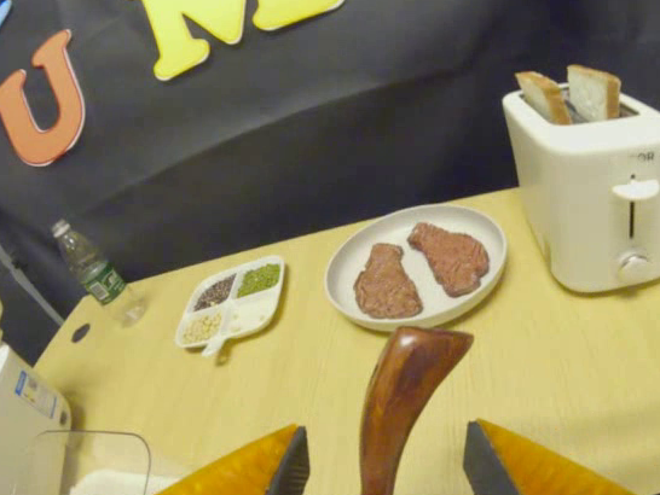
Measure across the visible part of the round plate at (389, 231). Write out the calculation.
Real size ≈ 19.7 cm
Opposite edges: (326, 275), (505, 259)
Size in pixels = √((505 − 326)² + (275 − 259)²) = 180 px
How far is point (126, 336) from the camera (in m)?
0.542
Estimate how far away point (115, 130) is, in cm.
55.8
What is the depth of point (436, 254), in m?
0.411
